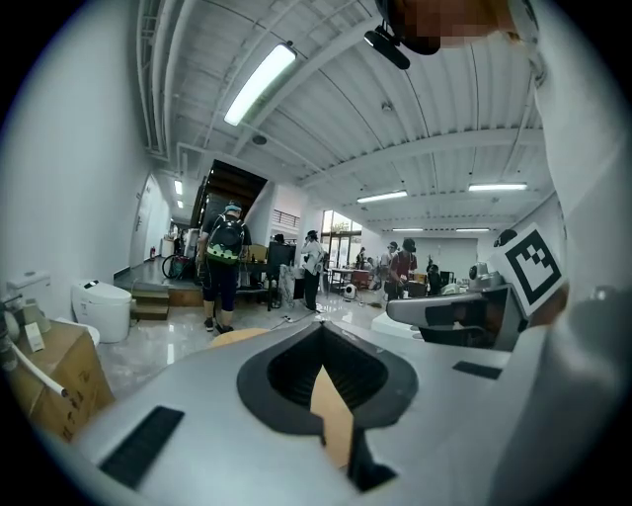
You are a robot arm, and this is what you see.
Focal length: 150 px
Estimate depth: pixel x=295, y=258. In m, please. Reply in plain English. I'd say 3.61 m.
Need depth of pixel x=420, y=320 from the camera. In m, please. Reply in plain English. I'd estimate 0.13 m.
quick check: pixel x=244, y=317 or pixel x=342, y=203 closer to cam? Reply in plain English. It looks like pixel x=244, y=317 is nearer.
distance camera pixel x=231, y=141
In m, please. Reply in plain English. Roughly 2.00 m from the viewpoint.
